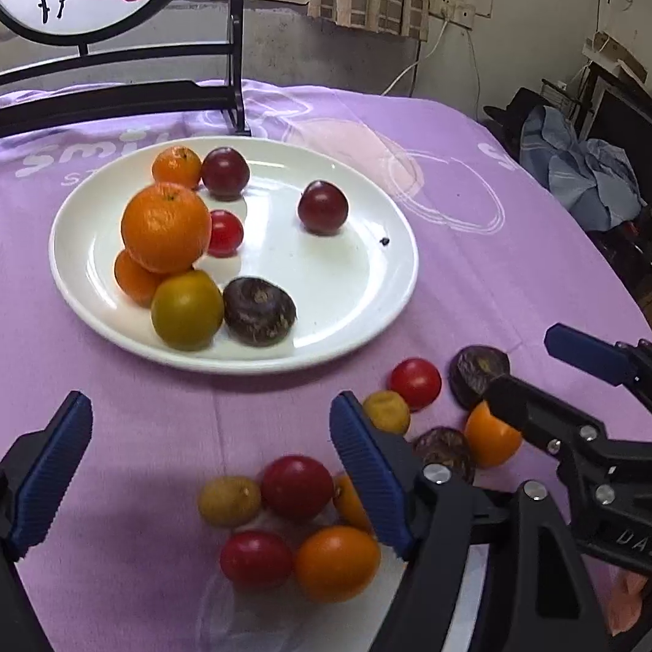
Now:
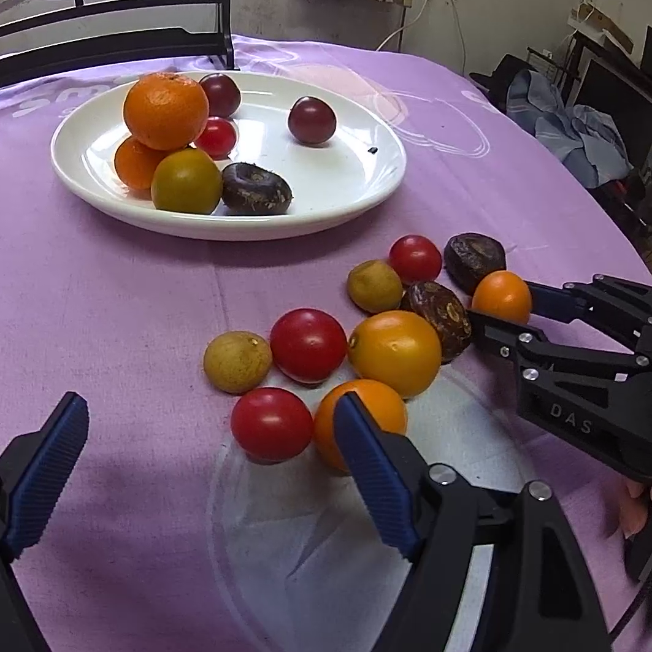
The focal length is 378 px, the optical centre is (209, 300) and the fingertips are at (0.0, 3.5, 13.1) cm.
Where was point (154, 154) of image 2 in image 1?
[154, 275]
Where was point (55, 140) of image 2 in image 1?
[54, 231]
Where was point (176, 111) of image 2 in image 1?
[177, 239]
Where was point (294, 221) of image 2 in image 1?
[294, 361]
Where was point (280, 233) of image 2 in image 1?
[280, 369]
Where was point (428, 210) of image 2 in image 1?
[437, 308]
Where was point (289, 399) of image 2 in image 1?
[274, 537]
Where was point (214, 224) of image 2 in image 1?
[212, 369]
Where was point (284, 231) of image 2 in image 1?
[284, 367]
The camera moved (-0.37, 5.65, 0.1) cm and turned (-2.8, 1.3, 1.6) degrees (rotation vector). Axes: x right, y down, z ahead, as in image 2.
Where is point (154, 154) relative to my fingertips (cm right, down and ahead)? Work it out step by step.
Same point in image 1: (154, 275)
Lens distortion: small
With the camera's turn undone = (154, 275) rotated by (2.8, -1.3, -1.6) degrees = (144, 258)
Shift in y = 258 - 154 = 104 px
Pixels from centre = 258 - 300 = -42 px
Depth = (focal length * move down - pixels from centre * move ahead) / shift = (378 * 5.65 - (-42) * 0.1) / 104 = (2135.7 - (-4.2)) / 104 = 2139.9 / 104 = 20.6 cm
Right of the camera: about -3.2 cm
Down from the camera: about -8.5 cm
From the fingertips = (right, down, depth) - fingertips = (-3.2, -8.5, 20.6) - (0.0, 3.5, 13.1) = (-3.2, -12.0, 7.5) cm
Between the fingers? no
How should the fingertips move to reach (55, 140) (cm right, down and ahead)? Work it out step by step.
Same point in image 1: (54, 231)
Lens distortion: too large to triangulate
Estimated depth: about 22.9 cm
Right of the camera: about -10.7 cm
Down from the camera: about -11.1 cm
From the fingertips = (right, down, depth) - fingertips = (-10.7, -11.1, 22.9) - (0.0, 3.5, 13.1) = (-10.7, -14.6, 9.8) cm
Between the fingers? no
